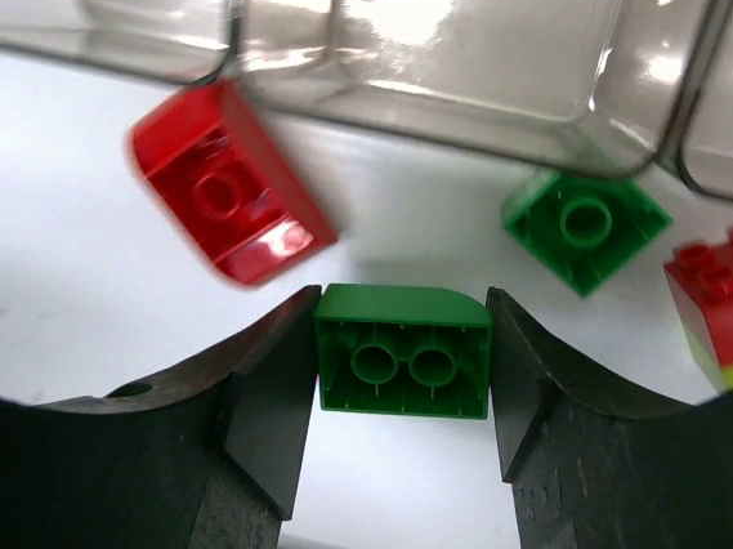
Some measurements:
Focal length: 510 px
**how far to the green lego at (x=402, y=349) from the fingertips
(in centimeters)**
Roughly 1.8 centimetres

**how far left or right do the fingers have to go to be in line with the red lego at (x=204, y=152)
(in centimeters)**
5.5 centimetres to the left

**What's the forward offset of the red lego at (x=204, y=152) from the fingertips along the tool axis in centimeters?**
Roughly 2.5 centimetres

